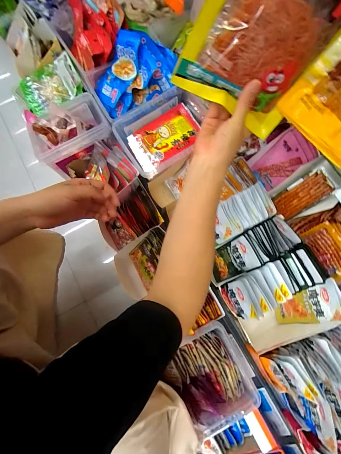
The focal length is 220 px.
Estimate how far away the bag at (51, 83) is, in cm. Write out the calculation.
Opposite edges: (24, 102), (76, 70)
Physical span ≈ 17.2 cm
Span in pixels = √((76 - 24)² + (102 - 70)²) = 61 px
Depth = focal length · physical span / span in pixels = 220 · 17.2 / 61 = 62.0 cm
